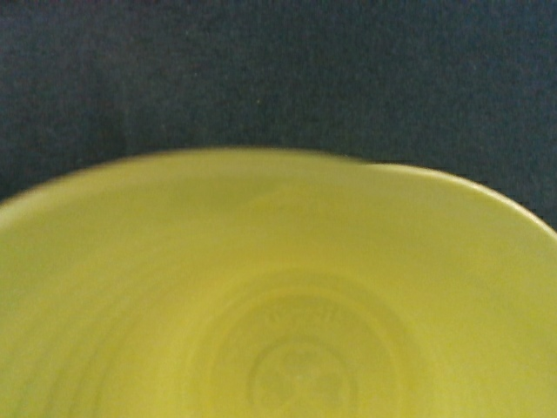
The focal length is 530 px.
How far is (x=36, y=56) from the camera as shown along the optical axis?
0.167m

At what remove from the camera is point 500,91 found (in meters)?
0.165

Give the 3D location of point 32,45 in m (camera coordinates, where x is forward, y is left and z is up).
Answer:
(0.168, 0.077, 0.051)

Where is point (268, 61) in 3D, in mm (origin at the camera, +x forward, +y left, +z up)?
(166, 4, 46)

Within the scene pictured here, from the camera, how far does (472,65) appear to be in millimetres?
165

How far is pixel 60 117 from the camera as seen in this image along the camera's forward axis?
16.7cm

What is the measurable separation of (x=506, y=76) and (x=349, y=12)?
5.2 centimetres

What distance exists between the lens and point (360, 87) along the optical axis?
6.51 inches

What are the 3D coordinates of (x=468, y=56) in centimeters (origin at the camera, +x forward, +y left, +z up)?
(16.5, -5.8, 4.7)

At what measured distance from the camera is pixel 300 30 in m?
0.166

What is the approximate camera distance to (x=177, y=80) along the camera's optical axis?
16.7cm

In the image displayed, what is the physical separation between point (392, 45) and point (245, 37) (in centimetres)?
4.6

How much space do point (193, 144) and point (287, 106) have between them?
0.032 metres

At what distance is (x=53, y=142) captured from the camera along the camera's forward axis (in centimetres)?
16.7

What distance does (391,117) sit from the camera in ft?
0.542

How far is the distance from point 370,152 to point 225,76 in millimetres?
51

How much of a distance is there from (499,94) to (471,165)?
0.023 meters

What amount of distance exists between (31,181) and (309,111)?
0.294ft
